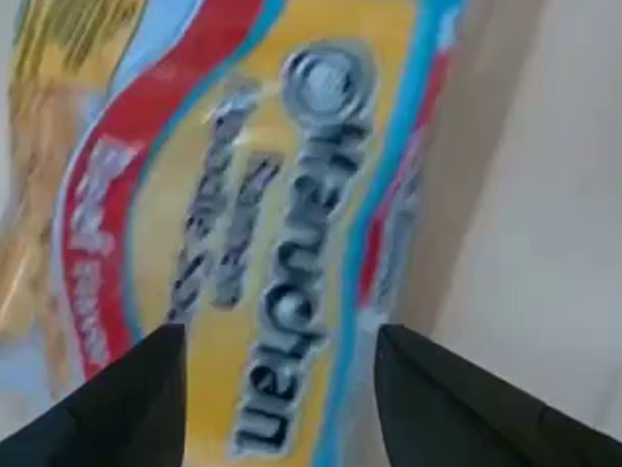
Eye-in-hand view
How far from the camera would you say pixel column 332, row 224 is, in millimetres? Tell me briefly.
Approximately 137 millimeters.
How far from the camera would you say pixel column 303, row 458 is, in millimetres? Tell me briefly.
Approximately 132 millimeters.
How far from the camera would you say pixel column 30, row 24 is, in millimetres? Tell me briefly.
Approximately 147 millimeters.
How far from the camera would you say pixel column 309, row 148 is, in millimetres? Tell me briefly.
Approximately 139 millimeters.
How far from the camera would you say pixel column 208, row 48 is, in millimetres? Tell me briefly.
Approximately 141 millimeters.
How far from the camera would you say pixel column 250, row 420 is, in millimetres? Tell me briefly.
Approximately 132 millimeters.
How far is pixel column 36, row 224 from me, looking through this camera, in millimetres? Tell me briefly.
Its depth is about 138 millimeters.
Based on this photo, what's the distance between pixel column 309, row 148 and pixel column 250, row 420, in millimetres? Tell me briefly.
It's about 59 millimeters.
